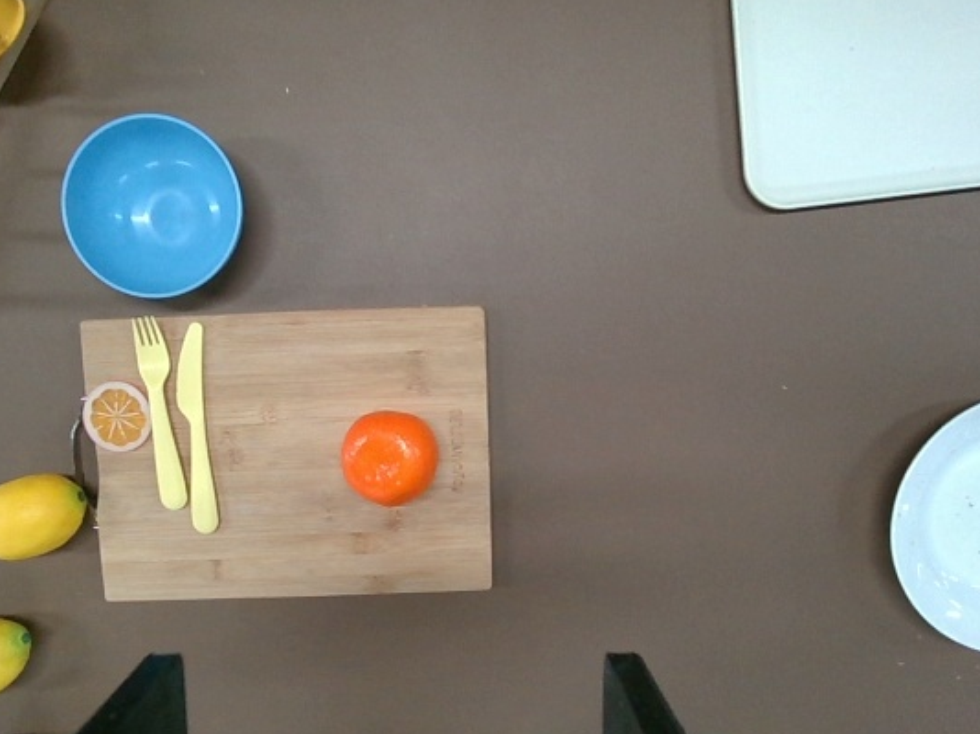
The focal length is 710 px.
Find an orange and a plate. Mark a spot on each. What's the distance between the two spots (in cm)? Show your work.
Orange: pixel (391, 457), depth ≈ 52.2 cm
Plate: pixel (966, 522), depth ≈ 60.2 cm
Offset across the image ≈ 48.8 cm
Depth offset = 60.2 - 52.2 = 8.0 cm
Distance = sqrt(offset across the image^2 + depth offset^2) = sqrt(48.8^2 + 8.0^2) = 49.5 cm
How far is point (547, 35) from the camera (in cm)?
56.4
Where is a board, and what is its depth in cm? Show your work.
Pixel: (287, 551)
Edge pixels: (98, 460), (488, 447)
Span in the image = sqrt((488 - 98)^2 + (460 - 447)^2) = 390 px
True span ≈ 32.3 cm
Distance from the camera = focal length * true span / span in the image = 710 * 32.3 / 390 = 58.8 cm
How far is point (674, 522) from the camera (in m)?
0.605
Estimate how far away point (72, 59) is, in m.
0.566
